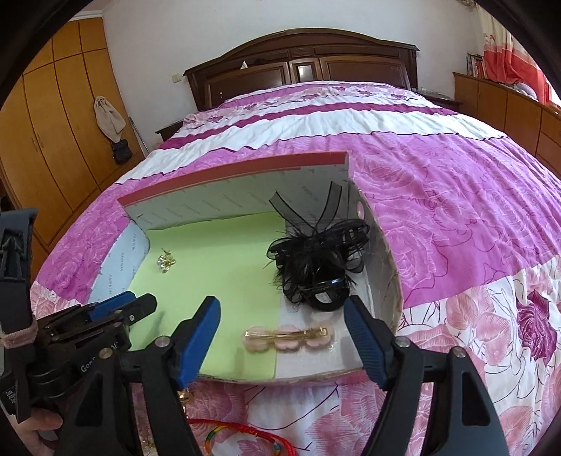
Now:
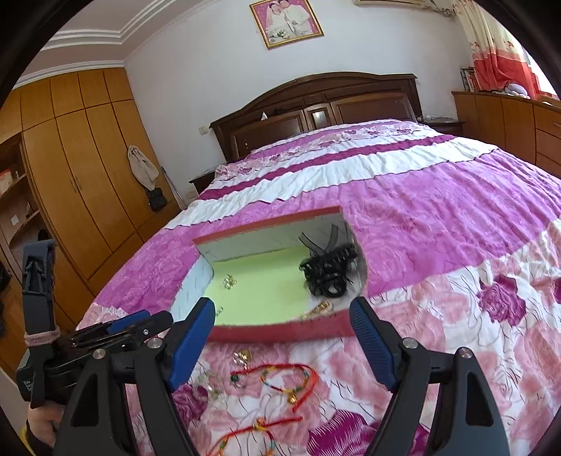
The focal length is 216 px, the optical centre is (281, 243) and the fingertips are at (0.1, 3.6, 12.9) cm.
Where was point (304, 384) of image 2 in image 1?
out of view
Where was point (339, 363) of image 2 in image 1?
[332, 434]
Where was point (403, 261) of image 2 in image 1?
[430, 255]
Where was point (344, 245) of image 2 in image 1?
[348, 221]
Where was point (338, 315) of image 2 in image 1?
[345, 375]
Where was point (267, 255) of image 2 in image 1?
[220, 222]
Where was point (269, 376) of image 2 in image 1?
[218, 439]
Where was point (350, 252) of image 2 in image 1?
[356, 235]
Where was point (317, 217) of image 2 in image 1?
[304, 168]
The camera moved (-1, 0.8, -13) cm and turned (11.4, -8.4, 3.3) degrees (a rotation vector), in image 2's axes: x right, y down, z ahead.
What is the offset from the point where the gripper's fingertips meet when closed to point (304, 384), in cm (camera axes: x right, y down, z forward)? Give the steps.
In image 1: out of view, so can't triangulate
Estimated depth ≈ 18.4 cm
Right of the camera ≈ 2.4 cm
Down from the camera ≈ 14.2 cm
Offset = (right, down, depth) - fingertips = (2.4, 14.2, 18.4) - (0.1, 3.6, 12.9) = (2.3, 10.6, 5.5) cm
Between the fingers? no
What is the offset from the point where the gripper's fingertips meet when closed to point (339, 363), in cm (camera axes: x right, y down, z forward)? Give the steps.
In image 1: (332, 434)
Lens distortion: too large to triangulate
Estimated depth ≈ 19.1 cm
Right of the camera ≈ 5.9 cm
Down from the camera ≈ 12.2 cm
Offset = (right, down, depth) - fingertips = (5.9, 12.2, 19.1) - (0.1, 3.6, 12.9) = (5.8, 8.6, 6.2) cm
Between the fingers? no
